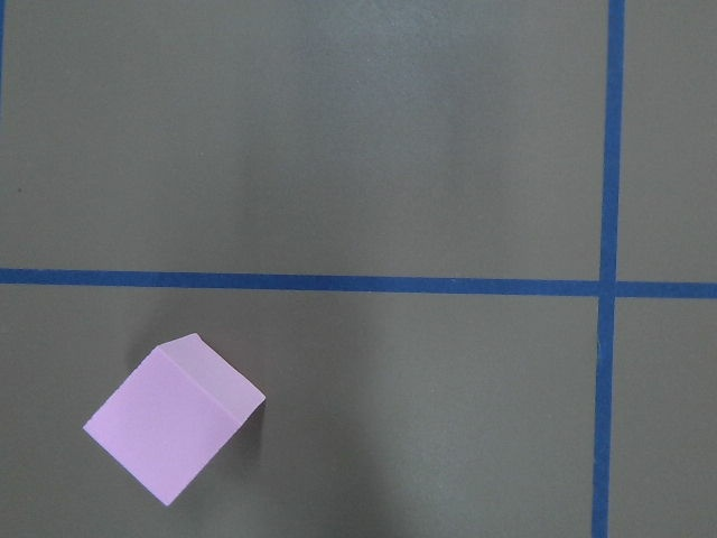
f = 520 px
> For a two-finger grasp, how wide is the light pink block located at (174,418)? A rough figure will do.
About 61 mm.
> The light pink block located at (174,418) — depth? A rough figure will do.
About 267 mm.
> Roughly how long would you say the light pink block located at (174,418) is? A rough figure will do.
About 85 mm.
